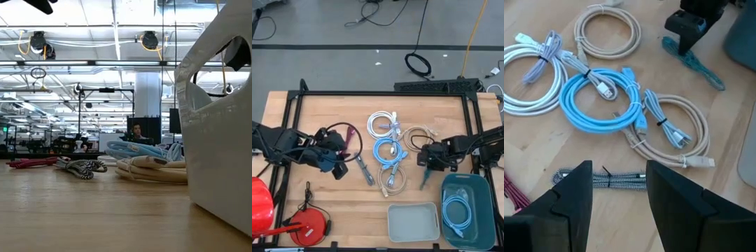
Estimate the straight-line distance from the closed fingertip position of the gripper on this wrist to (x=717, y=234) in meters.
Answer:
0.060

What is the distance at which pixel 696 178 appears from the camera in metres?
0.379

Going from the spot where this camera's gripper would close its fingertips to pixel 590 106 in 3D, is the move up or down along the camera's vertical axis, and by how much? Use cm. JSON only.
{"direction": "up", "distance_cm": 5.4}

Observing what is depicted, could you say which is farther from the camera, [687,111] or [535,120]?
[687,111]

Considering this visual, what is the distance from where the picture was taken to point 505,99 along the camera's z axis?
364 mm

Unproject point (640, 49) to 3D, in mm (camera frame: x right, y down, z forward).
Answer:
(19, -153, 466)

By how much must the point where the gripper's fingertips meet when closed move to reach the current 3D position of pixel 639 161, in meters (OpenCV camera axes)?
(0.020, 0.038, 0.262)

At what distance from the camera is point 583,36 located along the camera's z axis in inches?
17.81

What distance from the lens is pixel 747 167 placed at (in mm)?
379

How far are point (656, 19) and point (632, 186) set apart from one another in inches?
14.44

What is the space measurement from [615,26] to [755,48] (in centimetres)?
26.8

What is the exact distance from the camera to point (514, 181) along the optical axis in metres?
0.323

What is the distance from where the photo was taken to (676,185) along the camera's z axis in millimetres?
80

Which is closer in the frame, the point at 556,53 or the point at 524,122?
the point at 524,122

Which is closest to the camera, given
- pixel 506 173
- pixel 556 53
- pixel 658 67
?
pixel 506 173

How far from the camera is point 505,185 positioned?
12.20 inches

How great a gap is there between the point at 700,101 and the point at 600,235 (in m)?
0.291

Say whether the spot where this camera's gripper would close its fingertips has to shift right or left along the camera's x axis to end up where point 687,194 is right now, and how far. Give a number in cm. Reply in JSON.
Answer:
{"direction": "right", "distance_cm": 2.3}

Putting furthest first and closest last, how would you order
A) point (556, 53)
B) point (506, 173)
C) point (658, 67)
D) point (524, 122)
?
point (658, 67) → point (556, 53) → point (524, 122) → point (506, 173)

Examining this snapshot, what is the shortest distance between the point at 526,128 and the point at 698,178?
0.959 ft

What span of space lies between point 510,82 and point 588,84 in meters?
0.142

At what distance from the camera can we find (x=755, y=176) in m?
0.369

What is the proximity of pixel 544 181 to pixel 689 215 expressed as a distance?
30.8cm

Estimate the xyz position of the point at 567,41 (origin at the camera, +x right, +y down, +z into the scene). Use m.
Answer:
(-0.126, -0.170, 0.444)

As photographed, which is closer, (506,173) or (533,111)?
(506,173)

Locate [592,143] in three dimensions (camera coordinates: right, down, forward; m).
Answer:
(-0.062, 0.029, 0.369)

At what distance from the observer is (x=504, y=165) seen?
32.9cm
